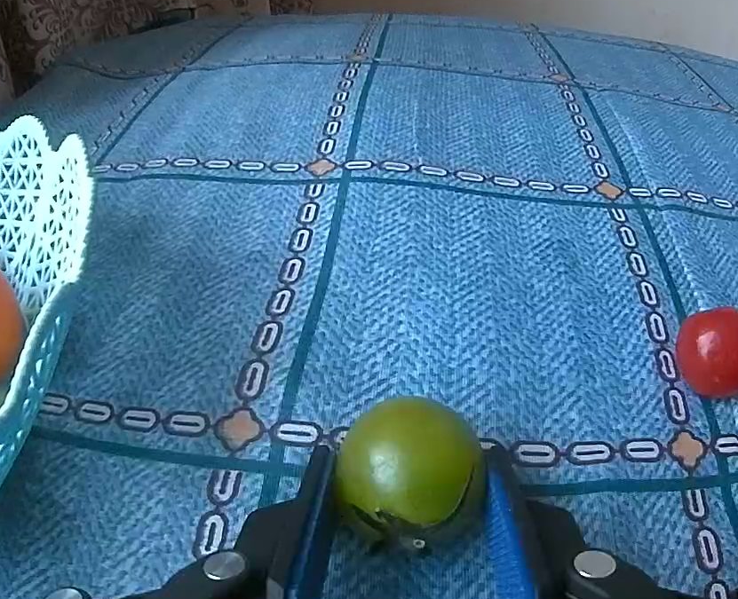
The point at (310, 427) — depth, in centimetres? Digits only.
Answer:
14.4
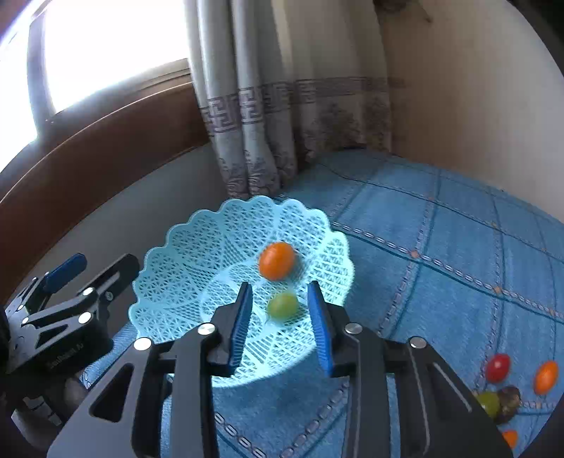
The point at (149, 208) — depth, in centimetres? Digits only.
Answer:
30.2
